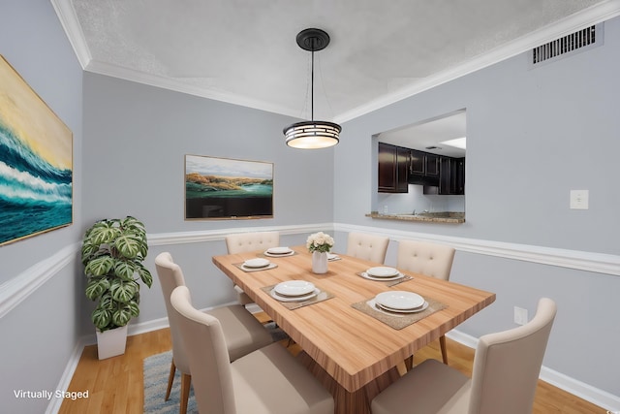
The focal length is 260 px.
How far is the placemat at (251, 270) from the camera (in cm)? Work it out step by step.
Endpoints: (235, 266), (277, 266)
Real size ≈ 32.1 cm
Apparent size = 277 - 235 = 42 px
Depth = focal length * real size / apparent size = 260 * 32.1 / 42 = 198.7 cm
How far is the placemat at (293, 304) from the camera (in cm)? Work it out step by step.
Endpoints: (265, 292), (333, 296)
Real size ≈ 34.8 cm
Apparent size = sqrt((333 - 265)^2 + (296 - 292)^2) = 68 px
Depth = focal length * real size / apparent size = 260 * 34.8 / 68 = 133.1 cm
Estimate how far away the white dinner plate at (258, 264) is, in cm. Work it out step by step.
Endpoints: (242, 264), (270, 262)
Real size ≈ 21.2 cm
Apparent size = sqrt((270 - 242)^2 + (264 - 262)^2) = 28 px
Depth = focal length * real size / apparent size = 260 * 21.2 / 28 = 196.9 cm
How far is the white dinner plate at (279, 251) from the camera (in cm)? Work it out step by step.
Endpoints: (265, 251), (293, 251)
Real size ≈ 25.9 cm
Apparent size = 293 - 265 = 28 px
Depth = focal length * real size / apparent size = 260 * 25.9 / 28 = 240.5 cm
